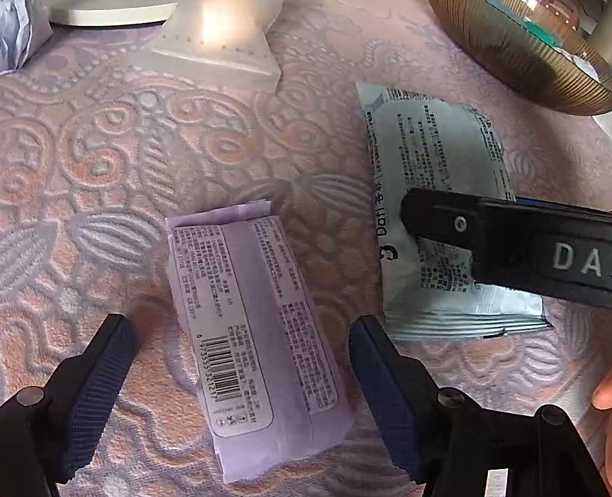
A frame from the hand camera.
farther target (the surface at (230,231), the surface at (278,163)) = the surface at (278,163)
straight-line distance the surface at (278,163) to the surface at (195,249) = 62 mm
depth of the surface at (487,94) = 280 mm
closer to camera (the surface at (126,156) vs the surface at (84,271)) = the surface at (84,271)
